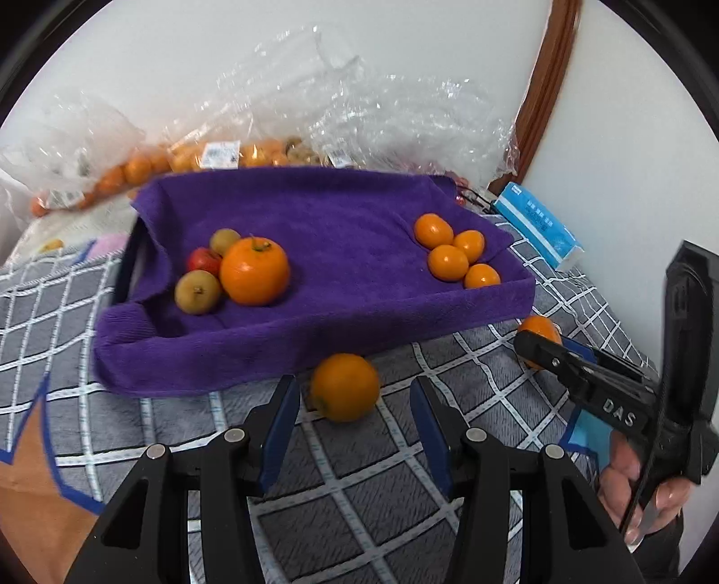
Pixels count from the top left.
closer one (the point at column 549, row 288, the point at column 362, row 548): The point at column 362, row 548
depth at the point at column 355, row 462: 12 cm
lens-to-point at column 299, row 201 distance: 27 cm
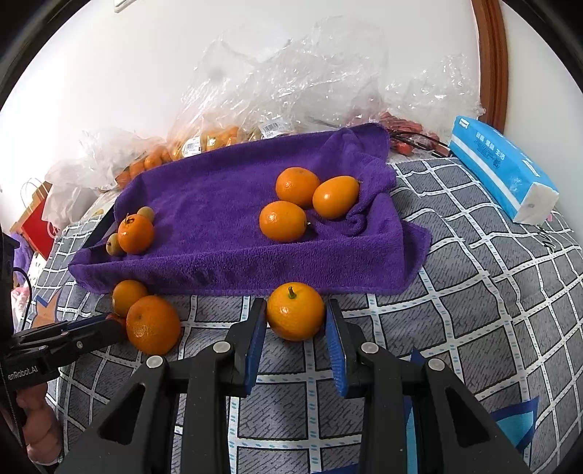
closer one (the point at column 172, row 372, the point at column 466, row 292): The point at column 172, row 372
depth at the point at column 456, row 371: 9 cm
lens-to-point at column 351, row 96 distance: 25 cm
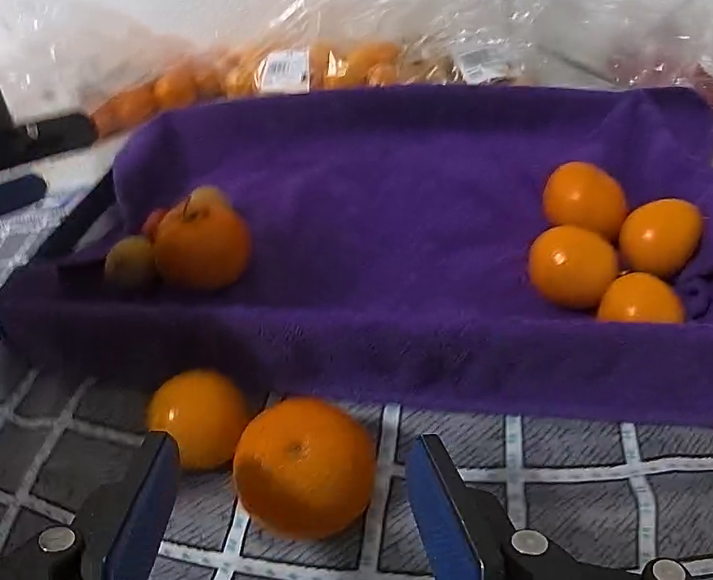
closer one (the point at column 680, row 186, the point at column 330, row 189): The point at column 680, row 186
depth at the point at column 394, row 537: 13 cm
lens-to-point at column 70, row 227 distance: 24 cm
